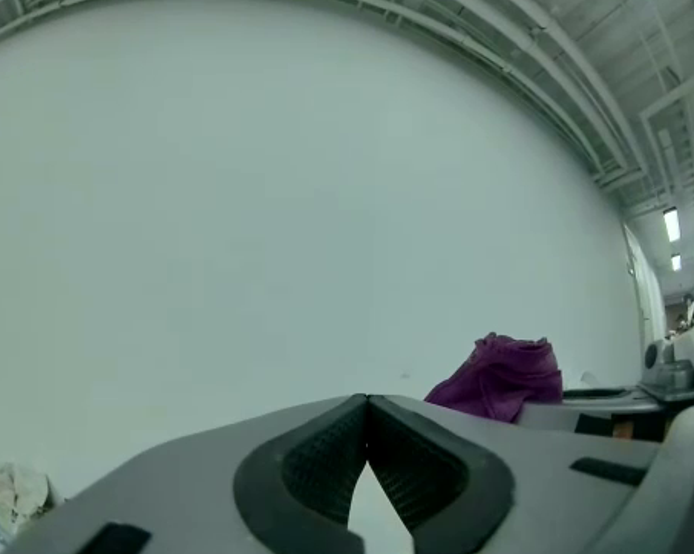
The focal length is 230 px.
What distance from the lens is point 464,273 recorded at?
550 millimetres

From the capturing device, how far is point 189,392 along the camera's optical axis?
12.94 inches

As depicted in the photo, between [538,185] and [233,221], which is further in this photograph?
[538,185]

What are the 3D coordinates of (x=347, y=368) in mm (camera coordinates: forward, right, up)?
(415, -1, -171)

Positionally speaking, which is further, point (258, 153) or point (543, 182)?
point (543, 182)

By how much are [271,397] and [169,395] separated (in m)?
0.180

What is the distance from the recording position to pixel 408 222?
533 millimetres

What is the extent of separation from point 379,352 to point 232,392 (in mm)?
279

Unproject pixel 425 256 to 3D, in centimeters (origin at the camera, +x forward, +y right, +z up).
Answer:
(52.5, 18.4, 5.0)

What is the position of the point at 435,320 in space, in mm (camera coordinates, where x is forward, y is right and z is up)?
(493, 200, -99)

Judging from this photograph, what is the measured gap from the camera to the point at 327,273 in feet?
1.465

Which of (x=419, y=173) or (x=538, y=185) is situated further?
(x=538, y=185)

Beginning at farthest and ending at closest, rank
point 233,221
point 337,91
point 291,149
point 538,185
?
point 538,185
point 337,91
point 291,149
point 233,221

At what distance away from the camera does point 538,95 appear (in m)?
0.959

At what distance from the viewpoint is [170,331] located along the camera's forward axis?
0.343m

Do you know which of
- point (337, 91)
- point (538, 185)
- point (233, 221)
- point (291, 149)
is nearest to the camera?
point (233, 221)

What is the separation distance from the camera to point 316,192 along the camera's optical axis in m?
0.481

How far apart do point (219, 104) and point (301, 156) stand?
0.866 feet

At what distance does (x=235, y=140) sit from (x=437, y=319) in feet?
2.006

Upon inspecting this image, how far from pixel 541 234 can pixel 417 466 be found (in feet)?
3.260

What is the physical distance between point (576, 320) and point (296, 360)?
3.474 feet

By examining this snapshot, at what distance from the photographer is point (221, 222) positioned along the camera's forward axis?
40.8cm

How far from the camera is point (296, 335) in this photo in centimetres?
40.3
